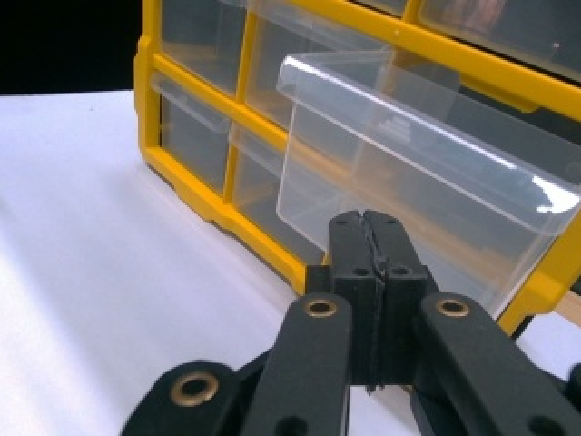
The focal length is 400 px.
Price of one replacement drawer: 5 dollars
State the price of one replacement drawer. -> 5 dollars
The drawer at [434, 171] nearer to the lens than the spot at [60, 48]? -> Yes.
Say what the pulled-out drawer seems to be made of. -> It seems to be made of clear plastic.
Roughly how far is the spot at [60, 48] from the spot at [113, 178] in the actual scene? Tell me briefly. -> 0.589 m or so.
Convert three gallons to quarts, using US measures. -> 12 quarts
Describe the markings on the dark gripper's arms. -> The arms are dark and plain, with round brass-coloured rings set into them.
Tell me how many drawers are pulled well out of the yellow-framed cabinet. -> Just one.
